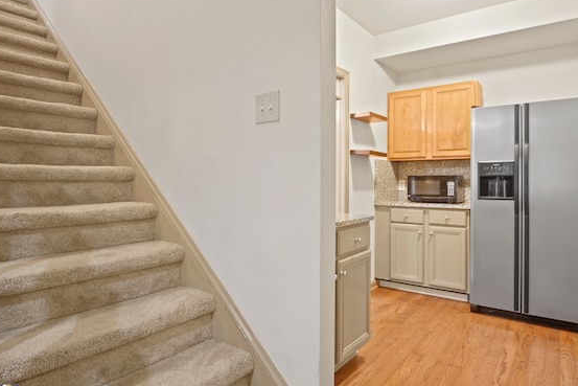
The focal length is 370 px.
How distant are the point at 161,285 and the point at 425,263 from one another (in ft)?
9.34

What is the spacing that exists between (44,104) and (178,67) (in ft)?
3.29

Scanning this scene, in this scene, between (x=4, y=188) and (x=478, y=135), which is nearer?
(x=4, y=188)

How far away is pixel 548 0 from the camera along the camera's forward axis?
126 inches

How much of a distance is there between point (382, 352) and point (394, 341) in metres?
0.22

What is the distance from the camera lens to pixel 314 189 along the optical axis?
140cm

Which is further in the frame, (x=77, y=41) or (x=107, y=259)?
(x=77, y=41)

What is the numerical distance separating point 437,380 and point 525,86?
320 centimetres

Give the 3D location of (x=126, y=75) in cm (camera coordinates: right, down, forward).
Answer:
(-103, -75, 232)

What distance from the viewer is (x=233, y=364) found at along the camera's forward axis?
4.97ft

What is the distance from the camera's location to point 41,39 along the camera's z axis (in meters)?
3.06

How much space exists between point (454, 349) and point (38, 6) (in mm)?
4478

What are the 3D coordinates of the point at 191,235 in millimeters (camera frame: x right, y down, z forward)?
(-498, 218, 1890)

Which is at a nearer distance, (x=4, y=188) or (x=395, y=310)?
(x=4, y=188)

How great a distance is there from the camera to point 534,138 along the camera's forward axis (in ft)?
10.0

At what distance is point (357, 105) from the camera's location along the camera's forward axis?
12.7 ft

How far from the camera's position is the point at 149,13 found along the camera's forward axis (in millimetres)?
2140

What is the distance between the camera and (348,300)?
6.98 feet

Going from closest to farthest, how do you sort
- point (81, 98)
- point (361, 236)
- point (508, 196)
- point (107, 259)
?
point (107, 259)
point (361, 236)
point (81, 98)
point (508, 196)

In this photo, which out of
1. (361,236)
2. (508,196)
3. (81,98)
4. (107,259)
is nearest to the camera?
(107,259)

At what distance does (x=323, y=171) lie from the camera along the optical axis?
1.39 m

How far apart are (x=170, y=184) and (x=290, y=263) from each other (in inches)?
35.1

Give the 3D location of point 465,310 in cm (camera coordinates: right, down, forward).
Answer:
(162, 107, 342)
